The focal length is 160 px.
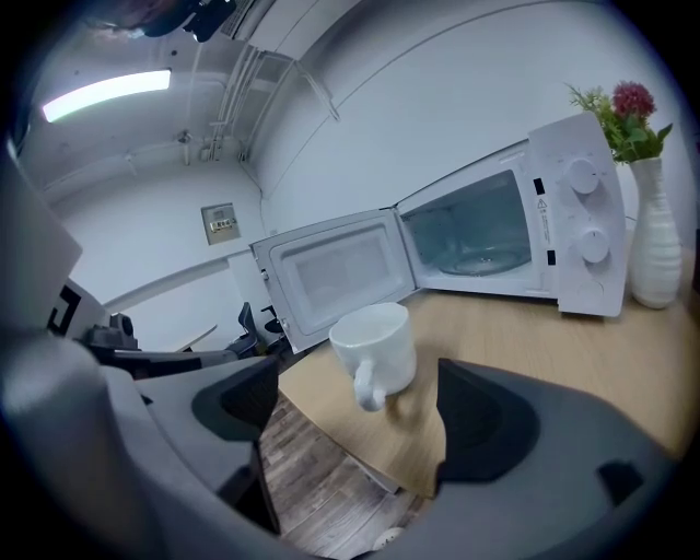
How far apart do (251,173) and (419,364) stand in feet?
10.813

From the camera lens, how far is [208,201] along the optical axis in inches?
70.58

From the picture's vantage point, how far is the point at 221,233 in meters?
1.935

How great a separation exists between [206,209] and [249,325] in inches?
71.44

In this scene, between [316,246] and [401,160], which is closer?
[316,246]

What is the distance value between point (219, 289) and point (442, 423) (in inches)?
103.36

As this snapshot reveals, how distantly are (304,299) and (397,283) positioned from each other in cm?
24.3

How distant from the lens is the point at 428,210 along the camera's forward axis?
1.505 feet

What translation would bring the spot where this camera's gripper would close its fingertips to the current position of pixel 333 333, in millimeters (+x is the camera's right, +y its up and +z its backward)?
(-18, -13, -92)

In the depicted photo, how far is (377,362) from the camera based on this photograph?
155mm

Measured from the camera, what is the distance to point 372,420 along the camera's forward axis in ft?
0.492

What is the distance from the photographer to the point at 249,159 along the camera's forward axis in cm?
215.5

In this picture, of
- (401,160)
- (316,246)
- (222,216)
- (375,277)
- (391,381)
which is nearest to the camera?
(391,381)

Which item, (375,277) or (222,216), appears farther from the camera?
(222,216)

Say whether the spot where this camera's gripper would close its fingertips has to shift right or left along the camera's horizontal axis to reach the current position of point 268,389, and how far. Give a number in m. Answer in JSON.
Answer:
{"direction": "left", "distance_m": 0.033}

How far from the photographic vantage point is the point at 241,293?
2.104m

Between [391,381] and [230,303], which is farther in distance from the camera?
[230,303]

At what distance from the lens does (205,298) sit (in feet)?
5.772

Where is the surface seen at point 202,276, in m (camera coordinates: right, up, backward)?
(-2.009, 0.048, -1.760)

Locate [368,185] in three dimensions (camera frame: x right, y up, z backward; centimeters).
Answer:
(11.0, 70.8, -113.8)

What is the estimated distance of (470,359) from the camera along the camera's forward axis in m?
0.178

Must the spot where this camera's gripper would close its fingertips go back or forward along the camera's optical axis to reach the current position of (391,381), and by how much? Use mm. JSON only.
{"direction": "forward", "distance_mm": 57}

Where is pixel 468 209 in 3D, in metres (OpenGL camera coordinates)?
(0.388, 0.237, -0.466)

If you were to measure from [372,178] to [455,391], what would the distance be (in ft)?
4.287

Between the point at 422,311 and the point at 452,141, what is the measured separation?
0.989 metres

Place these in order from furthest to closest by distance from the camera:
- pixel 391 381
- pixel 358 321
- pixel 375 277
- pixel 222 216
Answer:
pixel 222 216 > pixel 375 277 > pixel 358 321 > pixel 391 381

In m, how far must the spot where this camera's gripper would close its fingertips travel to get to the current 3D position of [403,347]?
0.086
